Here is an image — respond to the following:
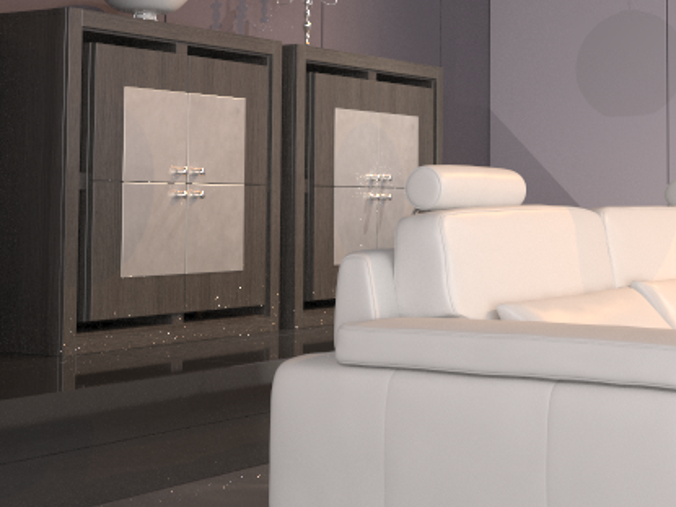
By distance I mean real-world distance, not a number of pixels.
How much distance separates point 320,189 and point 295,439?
272 cm

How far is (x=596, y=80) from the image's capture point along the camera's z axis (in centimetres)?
711

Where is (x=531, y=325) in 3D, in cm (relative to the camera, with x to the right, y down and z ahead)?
(37, 13, 272)

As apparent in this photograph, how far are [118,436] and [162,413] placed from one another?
0.17 m

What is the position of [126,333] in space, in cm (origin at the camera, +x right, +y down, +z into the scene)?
(-68, 25, 477)

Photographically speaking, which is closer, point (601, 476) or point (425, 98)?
point (601, 476)

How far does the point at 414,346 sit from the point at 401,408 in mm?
122

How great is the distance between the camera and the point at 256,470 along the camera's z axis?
4.29 metres

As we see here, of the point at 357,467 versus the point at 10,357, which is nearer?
the point at 357,467

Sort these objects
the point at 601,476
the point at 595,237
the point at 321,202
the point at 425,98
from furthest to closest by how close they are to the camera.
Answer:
the point at 425,98
the point at 321,202
the point at 595,237
the point at 601,476

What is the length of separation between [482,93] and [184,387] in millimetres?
3737

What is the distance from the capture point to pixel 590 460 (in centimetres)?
256

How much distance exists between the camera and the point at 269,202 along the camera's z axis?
537cm

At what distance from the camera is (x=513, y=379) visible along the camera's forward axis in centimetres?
268

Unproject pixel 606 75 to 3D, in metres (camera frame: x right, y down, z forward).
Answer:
(1.34, -0.88, 7.08)

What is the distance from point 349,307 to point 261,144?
2.29 m

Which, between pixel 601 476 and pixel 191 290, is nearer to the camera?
pixel 601 476

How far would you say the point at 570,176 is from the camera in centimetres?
721

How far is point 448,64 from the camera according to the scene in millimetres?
7140

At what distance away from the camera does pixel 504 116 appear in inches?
292

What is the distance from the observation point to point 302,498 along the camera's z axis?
2927 mm

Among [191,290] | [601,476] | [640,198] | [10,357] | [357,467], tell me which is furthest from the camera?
[640,198]

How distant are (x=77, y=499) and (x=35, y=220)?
1.14 metres
